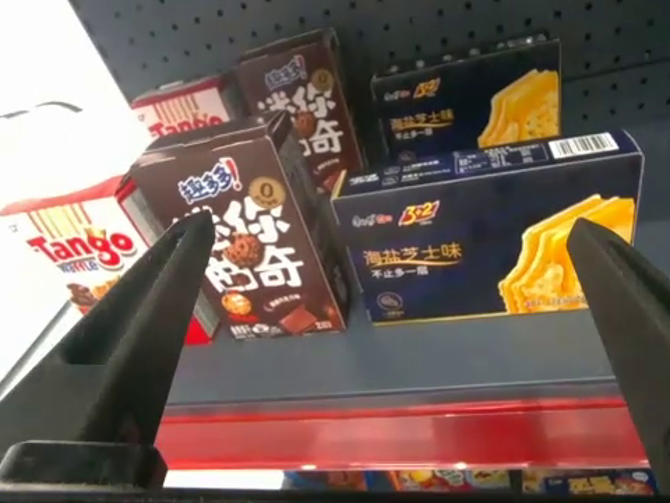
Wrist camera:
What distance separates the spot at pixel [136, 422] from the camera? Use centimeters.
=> Approximately 8.4 cm
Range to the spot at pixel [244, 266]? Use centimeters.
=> Approximately 29.0 cm
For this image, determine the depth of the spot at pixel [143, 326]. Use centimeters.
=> Approximately 8.8 cm
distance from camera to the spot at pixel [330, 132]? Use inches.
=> Approximately 17.0 in
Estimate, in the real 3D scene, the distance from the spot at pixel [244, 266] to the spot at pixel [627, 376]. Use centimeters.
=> Approximately 22.8 cm
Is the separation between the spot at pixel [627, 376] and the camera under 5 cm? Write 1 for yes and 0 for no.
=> 0
